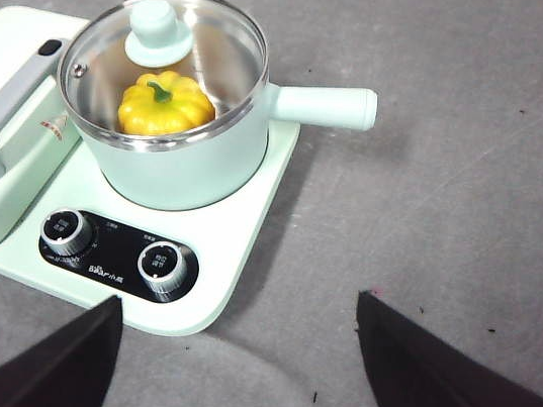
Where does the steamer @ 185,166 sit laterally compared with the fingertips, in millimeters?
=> From here, 38 millimeters to the left.
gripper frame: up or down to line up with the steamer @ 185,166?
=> Go down.
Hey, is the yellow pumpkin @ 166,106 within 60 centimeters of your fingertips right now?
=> yes
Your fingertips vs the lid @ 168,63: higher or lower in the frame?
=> The fingertips are lower in the frame.
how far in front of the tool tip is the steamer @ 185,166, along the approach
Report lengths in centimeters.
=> 20.7 centimeters or so.
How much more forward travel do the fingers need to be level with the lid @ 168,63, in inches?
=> 8.9 inches or so.
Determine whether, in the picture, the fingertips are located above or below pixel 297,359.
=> In the picture, the fingertips are above pixel 297,359.
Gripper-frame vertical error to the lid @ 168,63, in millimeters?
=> Move 46 millimeters up.
